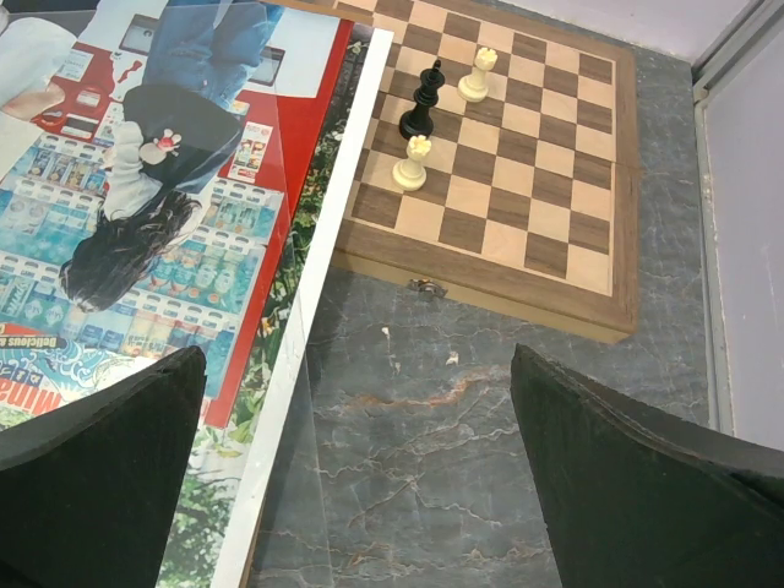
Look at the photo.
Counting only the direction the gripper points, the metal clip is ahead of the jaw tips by 15.0 centimeters.
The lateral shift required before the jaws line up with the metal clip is 4.5 centimeters to the right.
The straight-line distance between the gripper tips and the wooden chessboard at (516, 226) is 25.8 centimeters.
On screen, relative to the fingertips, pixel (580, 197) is higher.
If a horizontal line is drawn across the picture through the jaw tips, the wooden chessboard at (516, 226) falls above it.
